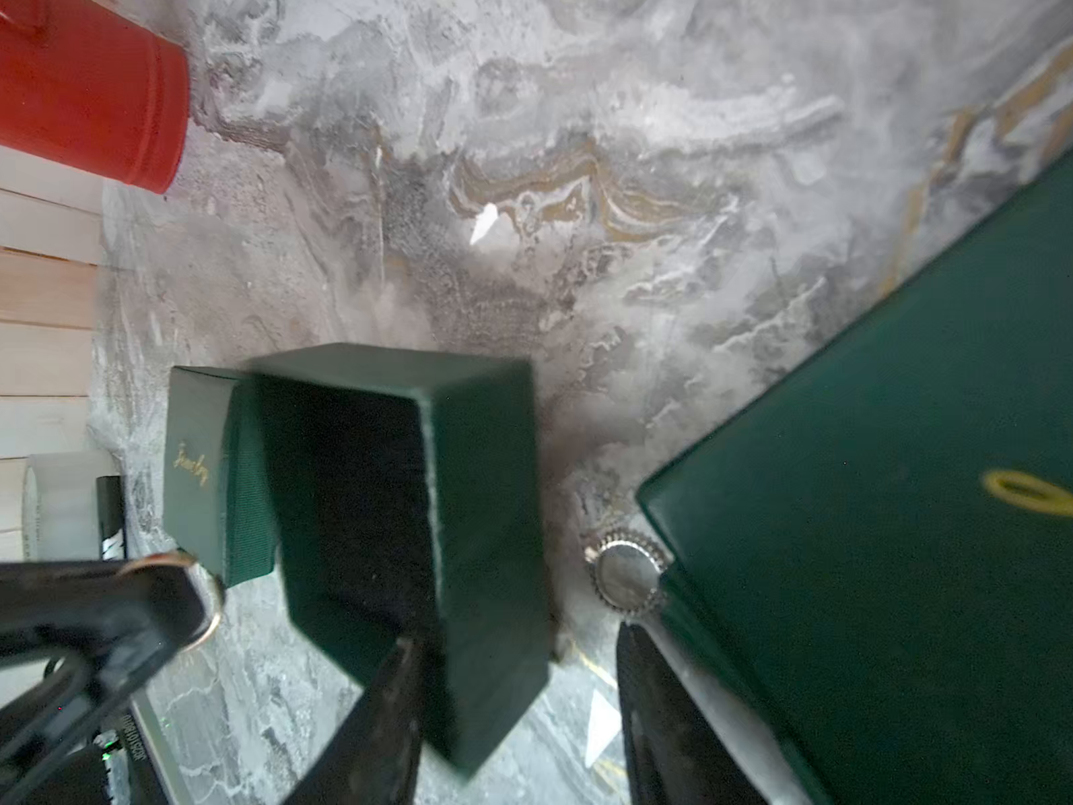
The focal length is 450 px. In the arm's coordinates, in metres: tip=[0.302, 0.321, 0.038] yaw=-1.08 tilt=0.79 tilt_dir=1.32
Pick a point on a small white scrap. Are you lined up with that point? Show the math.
Small white scrap: pixel (489, 213)
Going straight down, the gripper lands at: (590, 611)
Gap right in the picture ≈ -0.033 m
Gap up in the picture ≈ 0.104 m
Picture right, in the arm's axes = (cos(yaw), sin(yaw)) = (cos(-1.08), sin(-1.08)) = (0.471, -0.882)
Picture up, in the arm's axes = (-sin(yaw), cos(yaw)) = (0.882, 0.471)
Move = gap right × picture right + gap up × picture up = -0.033 × (0.471, -0.882) + 0.104 × (0.882, 0.471) = (0.076, 0.078) m
New position = tip + move = (0.302, 0.321) + (0.076, 0.078) = (0.378, 0.399) m
Length of the move = √(0.076² + 0.078²) = 0.109 m
Lined up (within 0.02 m)? 0.109 ≥ 0.02, so no
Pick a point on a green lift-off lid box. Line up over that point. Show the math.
Green lift-off lid box: pixel (219, 523)
Going straight down, the gripper lands at: (590, 611)
Gap right in the picture ≈ -0.168 m
Gap up in the picture ≈ 0.001 m
Picture right, in the arm's axes = (cos(yaw), sin(yaw)) = (cos(-1.08), sin(-1.08)) = (0.471, -0.882)
Picture up, in the arm's axes = (-sin(yaw), cos(yaw)) = (0.882, 0.471)
Move = gap right × picture right + gap up × picture up = -0.168 × (0.471, -0.882) + 0.001 × (0.882, 0.471) = (-0.078, 0.149) m
New position = tip + move = (0.302, 0.321) + (-0.078, 0.149) = (0.224, 0.470) m
Length of the move = √((-0.078)² + 0.149²) = 0.168 m
Lined up before moving (within 0.02 m)? 0.168 ≥ 0.02, so no
